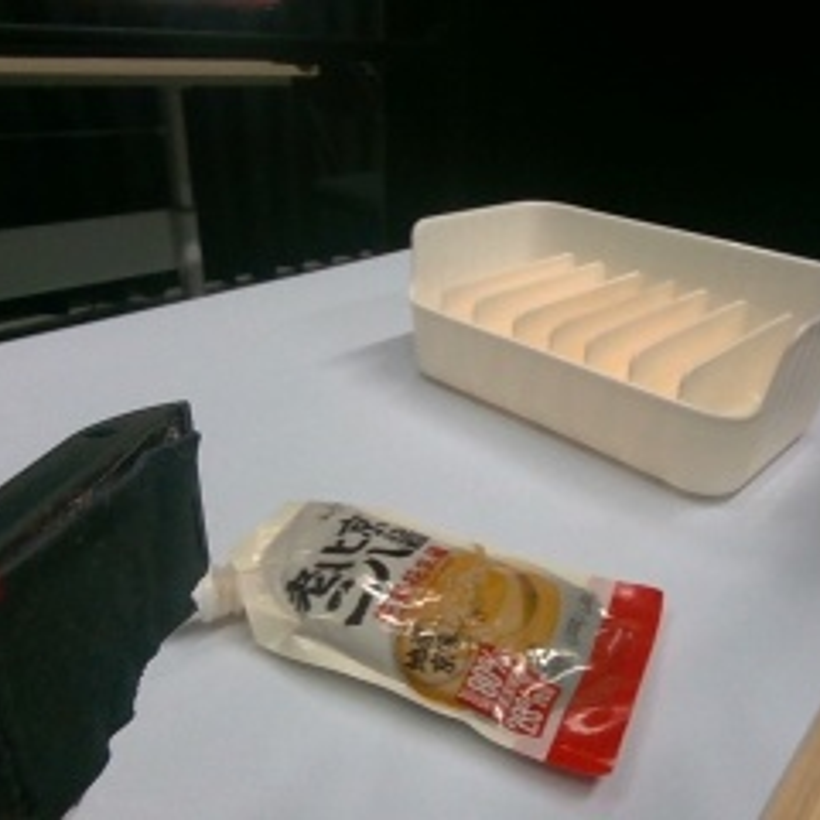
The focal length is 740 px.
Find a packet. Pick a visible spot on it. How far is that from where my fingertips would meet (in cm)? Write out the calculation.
Where the fingertips would meet: at (555, 453), depth ≈ 11.2 cm
Packet: at (507, 640), depth ≈ 24.5 cm
Forward = object depth − fingertip depth = 24.5 − 11.2 = 13.3 cm
Right of the fingertips ≈ -0.3 cm
Down from the fingertips ≈ 7.0 cm
Straight-line distance = √(forward² + right² + down²) = √(13.3² + (-0.3)² + 7.0²) = 15.0 cm
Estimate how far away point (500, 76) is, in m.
1.416
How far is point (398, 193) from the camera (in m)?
1.743
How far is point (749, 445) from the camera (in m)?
0.337
